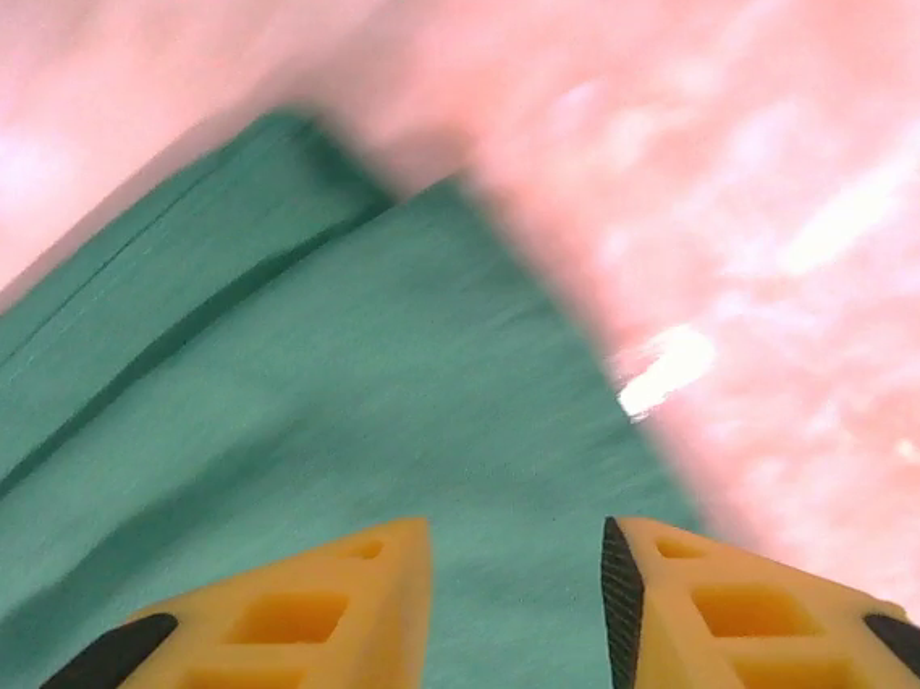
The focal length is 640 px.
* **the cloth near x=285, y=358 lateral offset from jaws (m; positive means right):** -0.055
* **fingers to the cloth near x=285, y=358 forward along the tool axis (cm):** 6.0
